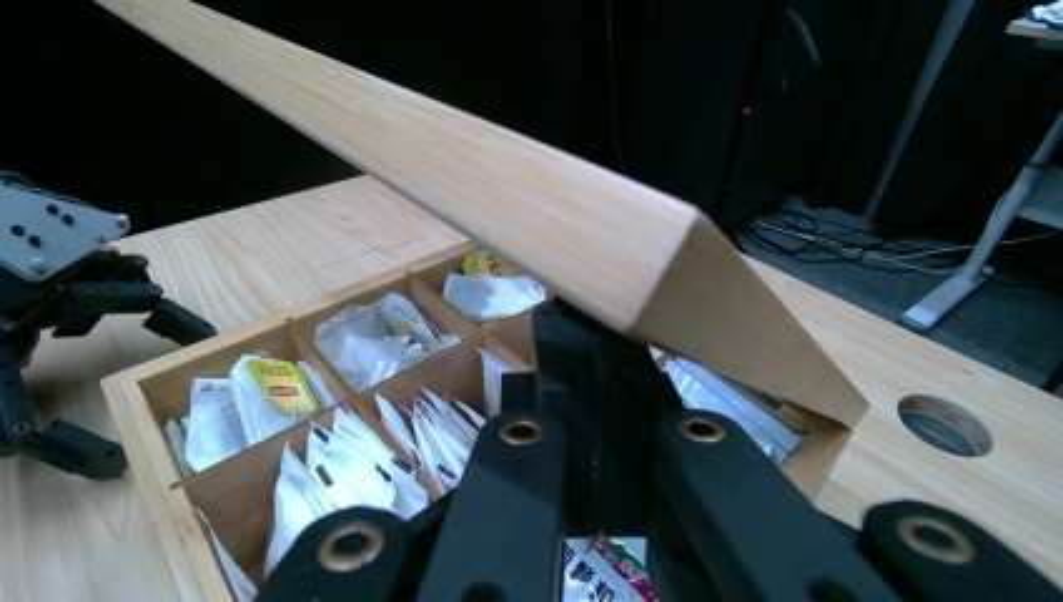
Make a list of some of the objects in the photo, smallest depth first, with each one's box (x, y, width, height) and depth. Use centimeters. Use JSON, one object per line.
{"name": "white paper packet", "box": [263, 474, 55, 103], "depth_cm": 19.2}
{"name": "wooden compartment box", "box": [103, 246, 744, 353], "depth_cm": 20.8}
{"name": "white paper packet", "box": [376, 394, 48, 73], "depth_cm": 22.8}
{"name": "white paper packet", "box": [186, 379, 62, 93], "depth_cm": 23.3}
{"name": "white paper packet", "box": [163, 419, 30, 58], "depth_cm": 23.6}
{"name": "white paper packet", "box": [231, 354, 87, 92], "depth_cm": 24.2}
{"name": "white paper packet", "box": [296, 361, 42, 48], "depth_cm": 26.0}
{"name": "white paper packet", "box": [479, 349, 37, 67], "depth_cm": 26.1}
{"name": "white paper packet", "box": [333, 336, 91, 55], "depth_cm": 27.1}
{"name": "white paper packet", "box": [376, 293, 83, 61], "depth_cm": 29.1}
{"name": "white paper packet", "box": [444, 273, 103, 48], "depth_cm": 31.6}

